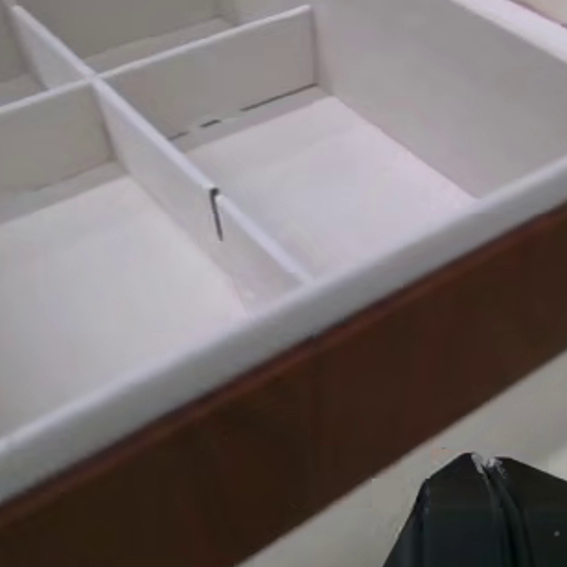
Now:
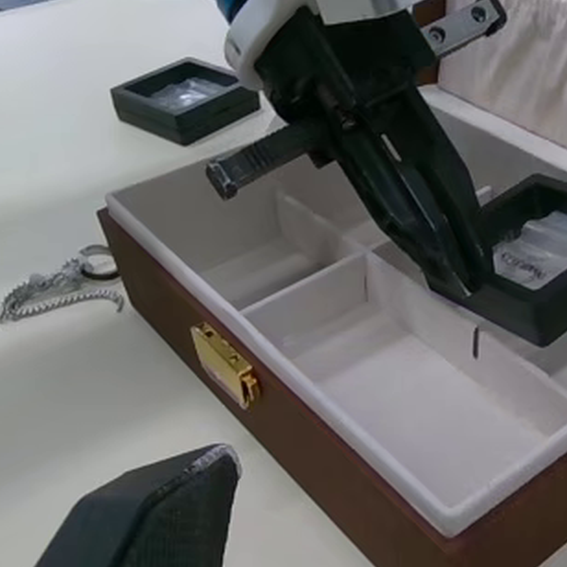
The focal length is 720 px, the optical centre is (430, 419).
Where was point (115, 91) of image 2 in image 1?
out of view
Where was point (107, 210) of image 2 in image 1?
out of view
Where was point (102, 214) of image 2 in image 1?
out of view
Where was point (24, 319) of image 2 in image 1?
out of view
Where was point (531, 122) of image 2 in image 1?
out of view
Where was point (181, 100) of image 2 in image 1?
out of view
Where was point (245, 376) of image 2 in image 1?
out of view
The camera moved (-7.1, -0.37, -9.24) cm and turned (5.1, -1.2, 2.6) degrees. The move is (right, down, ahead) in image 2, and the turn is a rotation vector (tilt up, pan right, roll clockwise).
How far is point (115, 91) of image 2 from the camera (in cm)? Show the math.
In image 1: out of view, so can't triangulate
Depth by eye: about 46.0 cm
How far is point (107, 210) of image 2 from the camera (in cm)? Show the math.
In image 1: out of view, so can't triangulate
Depth by eye: about 30.0 cm
